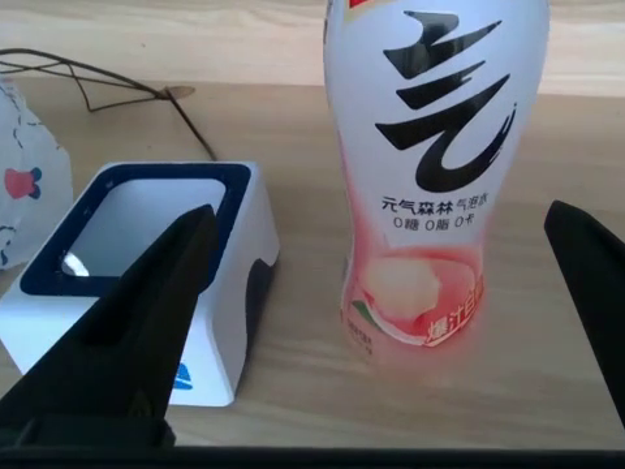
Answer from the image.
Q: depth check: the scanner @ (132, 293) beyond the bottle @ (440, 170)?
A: no
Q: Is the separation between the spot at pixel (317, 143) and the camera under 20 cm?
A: no
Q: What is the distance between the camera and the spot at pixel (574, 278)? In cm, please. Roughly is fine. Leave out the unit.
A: 10
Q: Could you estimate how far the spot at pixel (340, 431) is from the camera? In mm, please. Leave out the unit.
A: 188
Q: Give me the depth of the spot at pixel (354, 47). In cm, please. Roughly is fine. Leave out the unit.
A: 11
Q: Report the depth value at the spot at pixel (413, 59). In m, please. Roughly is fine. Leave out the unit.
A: 0.10
